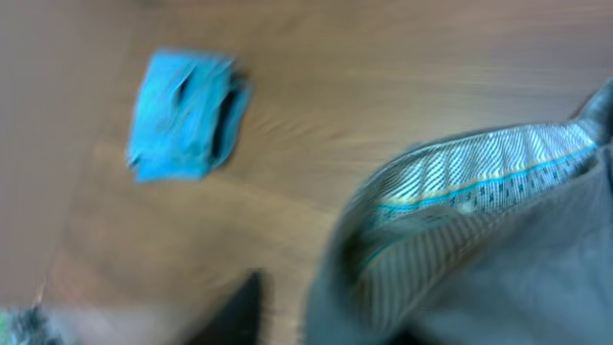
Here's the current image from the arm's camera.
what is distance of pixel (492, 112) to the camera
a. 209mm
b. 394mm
b. 394mm

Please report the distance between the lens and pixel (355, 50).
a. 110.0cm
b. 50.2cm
b. 50.2cm

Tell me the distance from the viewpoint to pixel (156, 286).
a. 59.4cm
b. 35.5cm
a. 59.4cm

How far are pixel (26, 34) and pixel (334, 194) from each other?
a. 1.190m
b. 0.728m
b. 0.728m

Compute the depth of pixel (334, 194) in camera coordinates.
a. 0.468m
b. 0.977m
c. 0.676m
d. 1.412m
a. 0.468m

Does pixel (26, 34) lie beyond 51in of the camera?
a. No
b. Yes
a. No

